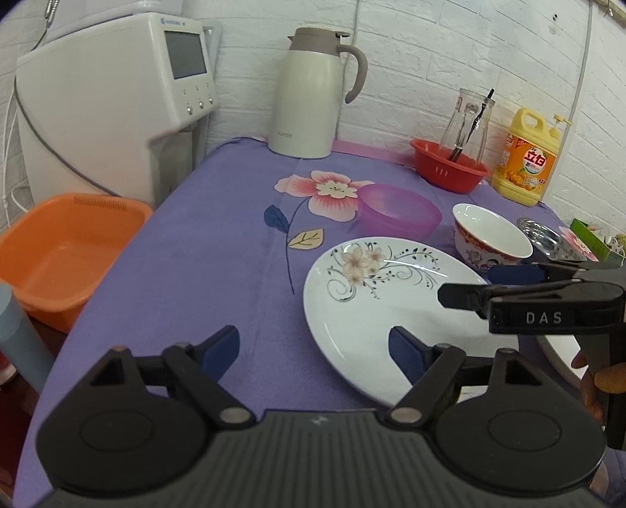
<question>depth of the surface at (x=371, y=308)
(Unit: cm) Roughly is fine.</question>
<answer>23 cm</answer>
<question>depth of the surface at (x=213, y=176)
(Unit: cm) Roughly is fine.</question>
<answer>40 cm</answer>
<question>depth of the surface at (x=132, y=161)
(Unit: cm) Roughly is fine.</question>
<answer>41 cm</answer>
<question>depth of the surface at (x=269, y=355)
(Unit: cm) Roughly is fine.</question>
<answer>19 cm</answer>
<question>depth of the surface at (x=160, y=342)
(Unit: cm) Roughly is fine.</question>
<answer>18 cm</answer>
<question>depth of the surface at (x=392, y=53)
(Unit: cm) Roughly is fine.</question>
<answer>51 cm</answer>
